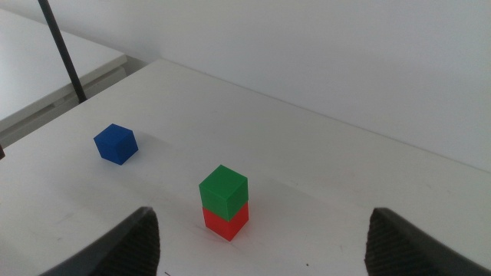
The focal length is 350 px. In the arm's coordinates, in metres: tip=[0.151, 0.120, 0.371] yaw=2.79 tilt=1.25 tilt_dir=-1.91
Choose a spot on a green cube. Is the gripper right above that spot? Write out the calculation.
Green cube: pixel (224, 192)
Spot straight below the gripper: below the image
Error right in the image ≈ -0.041 m
Error up in the image ≈ 0.250 m
Image right, in the arm's axes = (cos(yaw), sin(yaw)) = (cos(2.79), sin(2.79)) = (-0.939, 0.344)
Image up, in the arm's axes = (-sin(yaw), cos(yaw)) = (-0.344, -0.939)
Move = error right × image right + error up × image up = -0.041 × (-0.939, 0.344) + 0.250 × (-0.344, -0.939) = (-0.048, -0.249) m
Target = tip + move = (0.151, 0.120) + (-0.048, -0.249) = (0.103, -0.129) m
Distance to move = √((-0.048)² + (-0.249)²) = 0.254 m
Lined up (within 0.02 m)? 0.254 ≥ 0.02, so no
